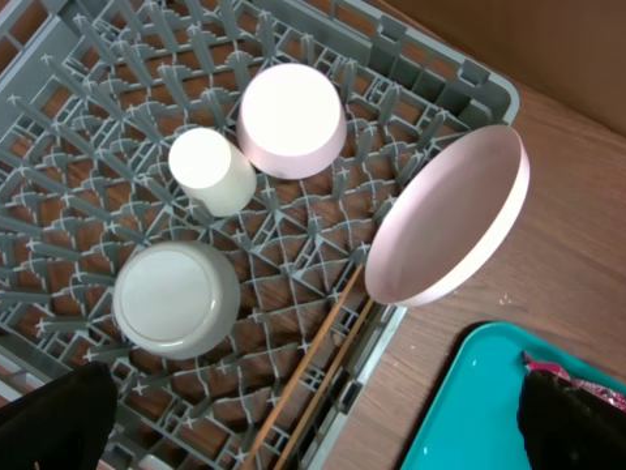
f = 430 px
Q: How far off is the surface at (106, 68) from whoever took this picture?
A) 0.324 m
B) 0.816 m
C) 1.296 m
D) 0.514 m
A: D)
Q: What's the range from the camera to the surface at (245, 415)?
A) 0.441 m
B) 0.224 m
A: A)
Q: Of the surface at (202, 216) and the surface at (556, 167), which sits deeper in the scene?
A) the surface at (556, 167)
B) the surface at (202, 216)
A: A)
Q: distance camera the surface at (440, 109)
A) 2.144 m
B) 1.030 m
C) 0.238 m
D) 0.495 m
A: D)
